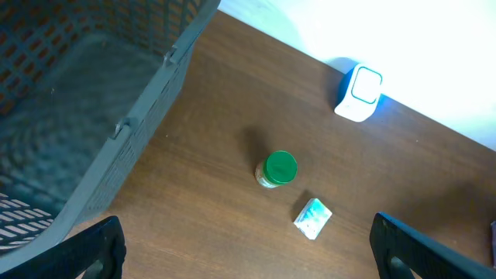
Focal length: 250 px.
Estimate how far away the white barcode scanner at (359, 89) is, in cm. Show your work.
Physical size ~ 13.9 cm
Opposite edges: (350, 119), (367, 66)
Size in the image = sqrt((367 - 350)**2 + (119 - 66)**2) = 56 px
Distance from the camera = focal length * physical size / size in the image = 250 * 13.9 / 56 = 62.1 cm
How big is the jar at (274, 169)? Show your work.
Physical size ~ 9.5 cm
Opposite edges: (256, 179), (295, 160)
Size in the image = sqrt((295 - 256)**2 + (179 - 160)**2) = 43 px
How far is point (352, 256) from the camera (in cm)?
56.9
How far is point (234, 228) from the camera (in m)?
0.523
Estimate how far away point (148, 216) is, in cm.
48.8
